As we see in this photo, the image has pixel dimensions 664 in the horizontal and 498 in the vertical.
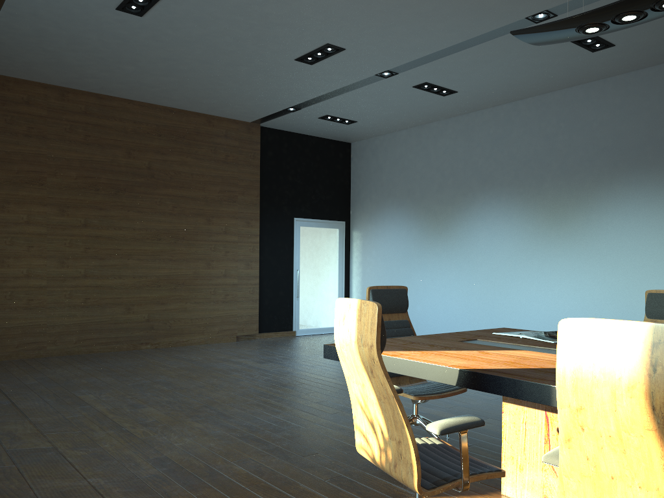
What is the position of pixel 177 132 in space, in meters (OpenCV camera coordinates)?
(-2.40, -2.23, 8.96)

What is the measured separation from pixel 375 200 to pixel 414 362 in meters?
8.12

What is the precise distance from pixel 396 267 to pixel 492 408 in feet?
17.3

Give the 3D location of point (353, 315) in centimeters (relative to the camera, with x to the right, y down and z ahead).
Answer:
(9, 16, 236)

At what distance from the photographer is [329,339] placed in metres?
10.1

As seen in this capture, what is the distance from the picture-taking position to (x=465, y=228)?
909cm

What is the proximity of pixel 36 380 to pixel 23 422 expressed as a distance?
184cm

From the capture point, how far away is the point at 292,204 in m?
10.4

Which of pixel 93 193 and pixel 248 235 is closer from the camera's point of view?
pixel 93 193

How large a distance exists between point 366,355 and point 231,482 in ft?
5.15

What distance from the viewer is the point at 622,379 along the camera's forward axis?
1453mm

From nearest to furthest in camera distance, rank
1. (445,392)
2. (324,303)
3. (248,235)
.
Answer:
(445,392), (248,235), (324,303)

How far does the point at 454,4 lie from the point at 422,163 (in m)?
4.52

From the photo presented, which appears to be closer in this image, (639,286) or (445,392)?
(445,392)

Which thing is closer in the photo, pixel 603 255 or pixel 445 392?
pixel 445 392

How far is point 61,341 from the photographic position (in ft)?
26.1

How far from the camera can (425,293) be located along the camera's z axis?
32.0ft

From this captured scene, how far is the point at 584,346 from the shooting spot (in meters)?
1.53

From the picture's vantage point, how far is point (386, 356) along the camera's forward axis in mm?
2975

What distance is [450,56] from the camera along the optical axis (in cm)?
665

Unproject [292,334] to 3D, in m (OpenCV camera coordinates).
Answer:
(-0.72, 1.07, 10.44)

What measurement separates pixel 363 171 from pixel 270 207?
80.8 inches

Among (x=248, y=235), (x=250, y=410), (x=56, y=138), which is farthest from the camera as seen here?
(x=248, y=235)
